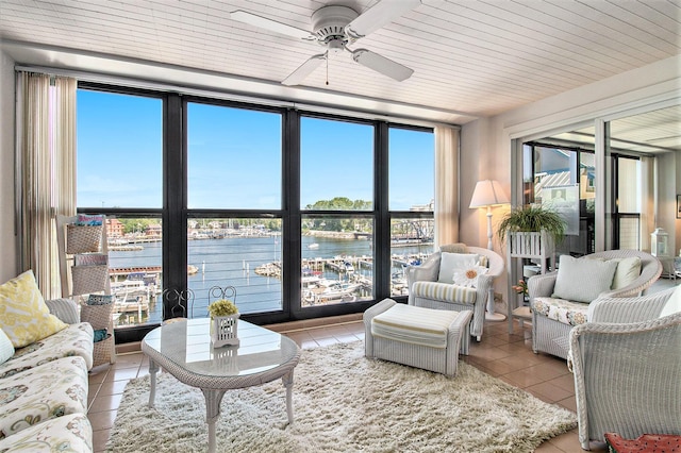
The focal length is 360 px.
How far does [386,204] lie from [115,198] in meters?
3.01

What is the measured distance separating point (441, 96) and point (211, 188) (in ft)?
8.93

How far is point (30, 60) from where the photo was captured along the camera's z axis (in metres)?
2.93

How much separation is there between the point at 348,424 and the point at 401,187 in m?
3.27

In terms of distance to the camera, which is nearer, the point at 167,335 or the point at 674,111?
the point at 167,335

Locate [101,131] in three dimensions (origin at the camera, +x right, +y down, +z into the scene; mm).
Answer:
(-2259, -900, 3383)

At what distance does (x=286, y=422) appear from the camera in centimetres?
211

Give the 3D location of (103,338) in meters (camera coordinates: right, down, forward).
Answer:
(-1.97, 0.93, 2.97)

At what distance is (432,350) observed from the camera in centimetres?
273

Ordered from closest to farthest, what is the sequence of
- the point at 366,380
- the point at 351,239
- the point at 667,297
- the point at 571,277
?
the point at 667,297 < the point at 366,380 < the point at 571,277 < the point at 351,239

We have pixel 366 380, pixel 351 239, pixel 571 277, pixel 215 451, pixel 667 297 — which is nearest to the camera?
pixel 215 451

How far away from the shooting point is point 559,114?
3.92m

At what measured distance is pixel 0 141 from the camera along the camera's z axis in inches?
106

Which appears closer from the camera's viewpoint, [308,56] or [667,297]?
[667,297]

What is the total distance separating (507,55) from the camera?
2992 mm

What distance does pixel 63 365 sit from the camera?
1904 millimetres

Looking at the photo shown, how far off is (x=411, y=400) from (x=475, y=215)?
10.1ft

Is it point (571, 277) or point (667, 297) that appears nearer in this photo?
point (667, 297)

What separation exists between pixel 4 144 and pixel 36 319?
1.48 meters

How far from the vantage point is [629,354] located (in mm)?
1828

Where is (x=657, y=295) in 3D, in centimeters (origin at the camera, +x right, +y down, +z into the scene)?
(194, 42, 219)

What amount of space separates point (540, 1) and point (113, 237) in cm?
393

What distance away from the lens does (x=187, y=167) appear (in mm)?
3652
